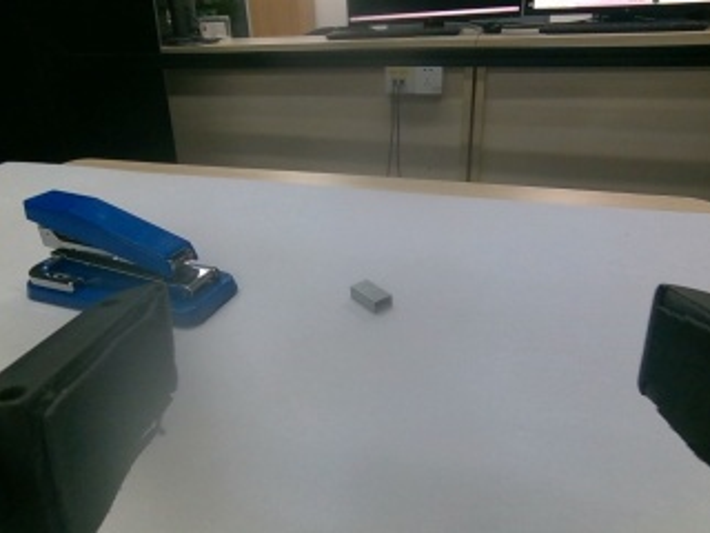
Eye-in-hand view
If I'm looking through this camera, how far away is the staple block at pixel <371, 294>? 11.0 inches
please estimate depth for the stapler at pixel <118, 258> 11.4 inches
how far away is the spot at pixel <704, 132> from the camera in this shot 50.8 inches
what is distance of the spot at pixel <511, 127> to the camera 56.7 inches
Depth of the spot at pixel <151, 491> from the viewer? 7.0 inches
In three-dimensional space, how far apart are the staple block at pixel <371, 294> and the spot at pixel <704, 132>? 56.4 inches
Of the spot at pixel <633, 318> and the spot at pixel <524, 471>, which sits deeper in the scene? the spot at pixel <633, 318>
